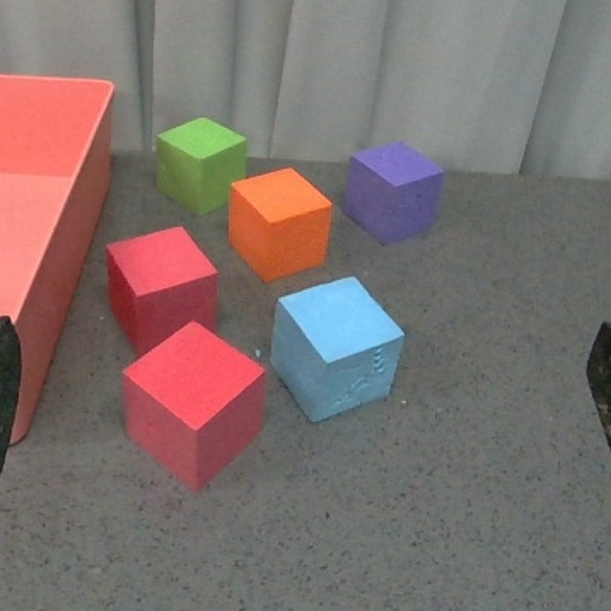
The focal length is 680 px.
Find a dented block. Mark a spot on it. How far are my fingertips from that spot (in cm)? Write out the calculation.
Where the fingertips would meet: at (305, 343), depth ≈ 10.2 cm
Dented block: at (193, 393), depth ≈ 37.5 cm
Forward = object depth − fingertip depth = 37.5 − 10.2 = 27.3 cm
Right of the fingertips ≈ -3.4 cm
Down from the fingertips ≈ 7.7 cm
Distance = √(forward² + right² + down²) = √(27.3² + (-3.4)² + 7.7²) = 28.6 cm
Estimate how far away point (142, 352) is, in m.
0.47
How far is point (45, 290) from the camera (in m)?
0.42
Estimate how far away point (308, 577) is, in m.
0.35
